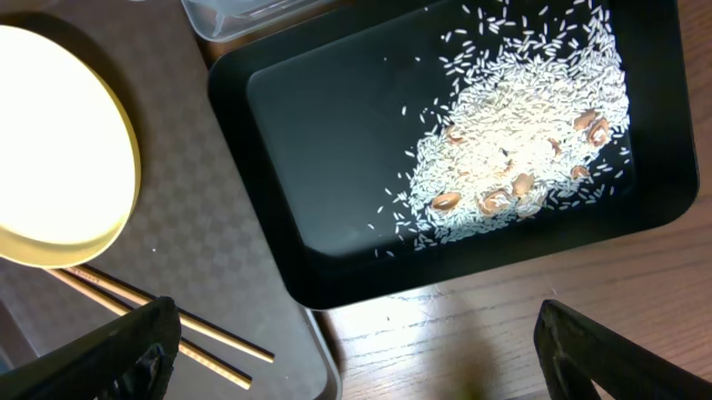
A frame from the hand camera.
Depth-wise, which is further back, the point at <507, 46> or the point at <639, 361>?
A: the point at <639, 361>
B: the point at <507, 46>
Answer: B
Could you estimate how far the point at <542, 248> is from the camera?
A: 484 mm
B: 250 mm
C: 129 mm
Answer: B
What's the z-distance of the point at <402, 76> from the camera?
A: 137 mm
B: 252 mm
Answer: B
Find the depth of the point at <296, 35>.
A: 229 mm
B: 443 mm
C: 856 mm
D: 1654 mm
Answer: A
How far away does the point at <501, 221> sit from the point where this was shot?
A: 134 mm
B: 270 mm
Answer: B
Give me the range from the camera to the point at <573, 92>.
A: 243 mm
B: 124 mm
C: 476 mm
Answer: A
What is the direct line distance between the point at <402, 76> and the point at <507, 46>?
A: 27 mm
B: 72 mm
C: 45 mm
D: 117 mm
Answer: B
